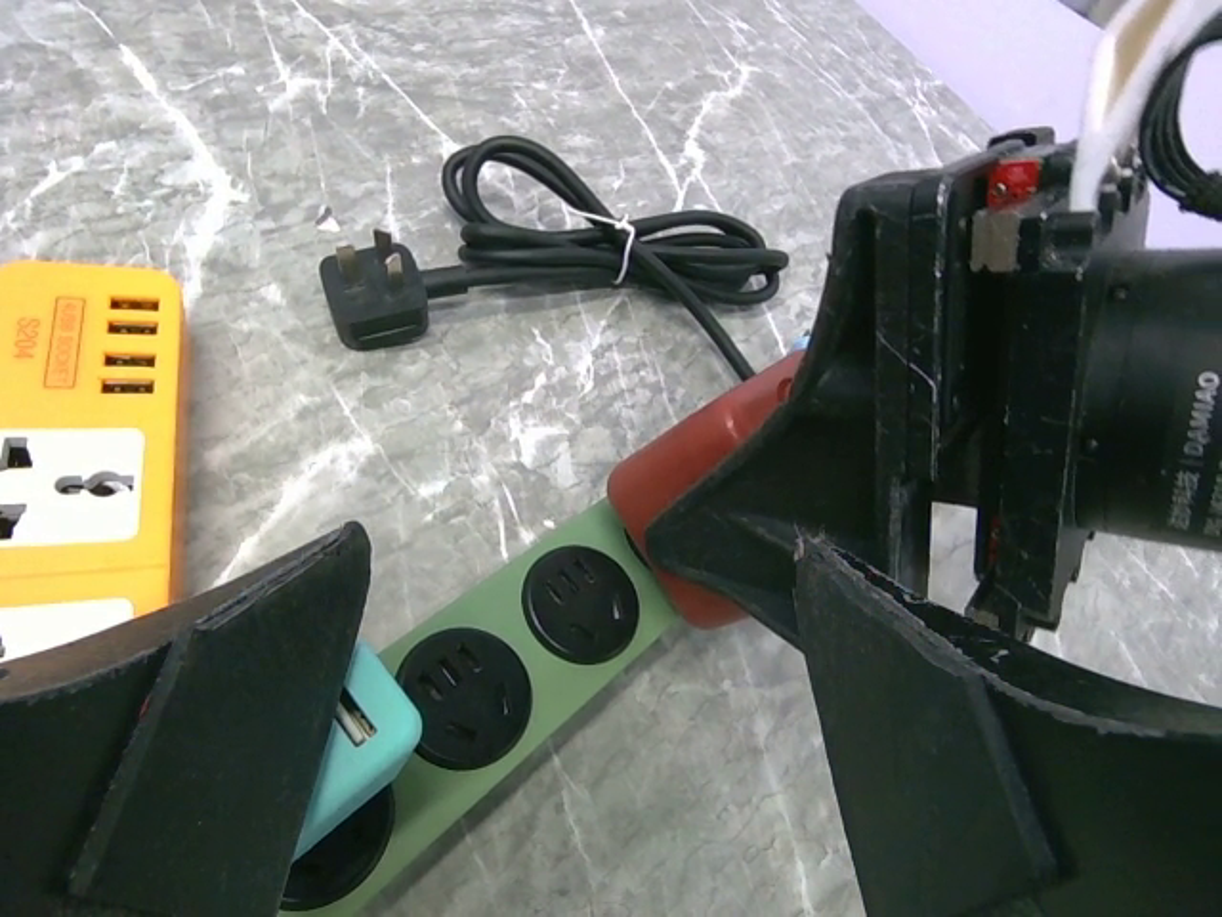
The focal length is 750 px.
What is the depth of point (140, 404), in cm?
20.8
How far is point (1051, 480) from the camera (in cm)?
12.9
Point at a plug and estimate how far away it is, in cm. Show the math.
Location: (375, 291)
Opposite edges: (361, 248), (393, 344)
Apparent size = √((393 - 361)² + (344 - 248)²) = 101 px
Real size ≈ 3.7 cm
Distance = focal length × real size / apparent size = 750 × 3.7 / 101 = 27.5 cm
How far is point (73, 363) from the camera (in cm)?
20.8
